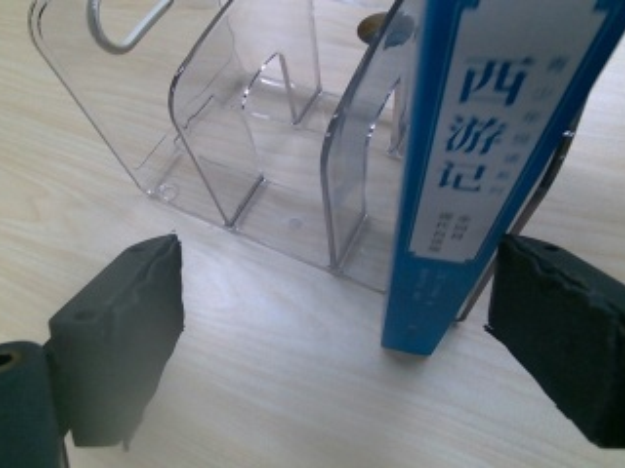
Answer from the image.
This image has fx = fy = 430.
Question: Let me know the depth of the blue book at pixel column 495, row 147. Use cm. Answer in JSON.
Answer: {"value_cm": 8.6}

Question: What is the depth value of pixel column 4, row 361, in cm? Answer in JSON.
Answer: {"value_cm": 6.1}

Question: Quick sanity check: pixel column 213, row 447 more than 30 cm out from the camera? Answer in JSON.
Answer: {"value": false}

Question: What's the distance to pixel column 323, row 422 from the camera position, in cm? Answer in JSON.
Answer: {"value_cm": 22.8}

